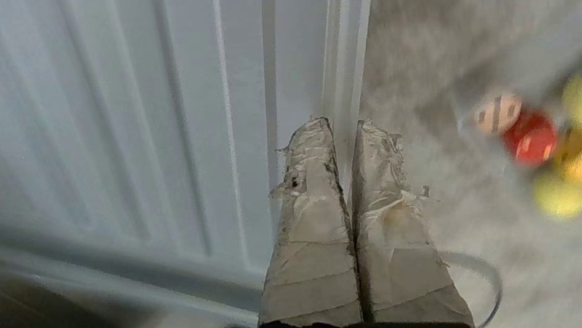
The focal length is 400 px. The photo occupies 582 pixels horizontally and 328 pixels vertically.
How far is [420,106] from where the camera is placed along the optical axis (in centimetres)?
46.4

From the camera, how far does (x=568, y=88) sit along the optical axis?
417 millimetres

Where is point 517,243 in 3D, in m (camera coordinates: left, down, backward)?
(-0.362, 0.127, -0.619)

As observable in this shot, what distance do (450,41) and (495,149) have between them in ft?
0.557

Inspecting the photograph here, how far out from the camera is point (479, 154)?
506 mm

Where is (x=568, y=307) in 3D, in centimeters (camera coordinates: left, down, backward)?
(-53.8, 27.8, -74.4)

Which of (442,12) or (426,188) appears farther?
(426,188)

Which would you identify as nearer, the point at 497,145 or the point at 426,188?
the point at 497,145

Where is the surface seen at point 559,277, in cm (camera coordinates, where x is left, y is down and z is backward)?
(-47.5, 20.1, -67.8)

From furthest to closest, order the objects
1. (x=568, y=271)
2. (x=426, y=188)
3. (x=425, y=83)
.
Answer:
1. (x=568, y=271)
2. (x=426, y=188)
3. (x=425, y=83)

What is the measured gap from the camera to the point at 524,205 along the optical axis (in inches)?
22.16

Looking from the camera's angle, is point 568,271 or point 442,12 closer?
point 442,12

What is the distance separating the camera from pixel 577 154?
448 mm

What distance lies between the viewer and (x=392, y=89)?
1.477 feet

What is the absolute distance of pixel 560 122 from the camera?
0.472 metres

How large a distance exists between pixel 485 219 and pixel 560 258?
0.603ft

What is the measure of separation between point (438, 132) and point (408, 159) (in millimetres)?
53

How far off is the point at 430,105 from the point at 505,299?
0.474 metres

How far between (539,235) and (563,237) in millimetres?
44

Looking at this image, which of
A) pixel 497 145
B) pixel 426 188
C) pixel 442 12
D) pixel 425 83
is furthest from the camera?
pixel 426 188

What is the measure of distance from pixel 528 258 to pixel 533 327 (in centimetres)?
25.5

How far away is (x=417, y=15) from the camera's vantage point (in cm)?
39.7

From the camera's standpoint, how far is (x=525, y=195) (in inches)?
21.57
